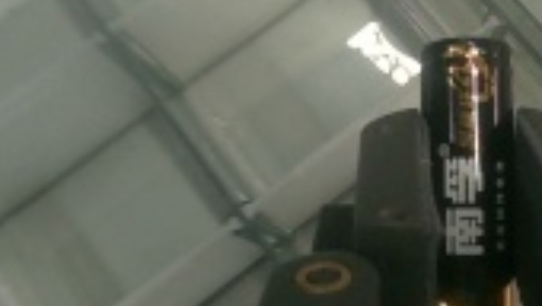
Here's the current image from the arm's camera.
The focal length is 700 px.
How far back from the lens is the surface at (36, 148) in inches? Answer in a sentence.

Along the camera's viewing axis, the surface at (36, 148) is 6.6 inches out.

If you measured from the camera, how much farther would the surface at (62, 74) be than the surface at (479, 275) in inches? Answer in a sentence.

How much farther the surface at (62, 74) is than the surface at (479, 275) from the camera: 2.5 inches.

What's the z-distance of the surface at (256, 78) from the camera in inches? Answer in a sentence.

From the viewpoint of this photo, the surface at (256, 78) is 7.2 inches away.

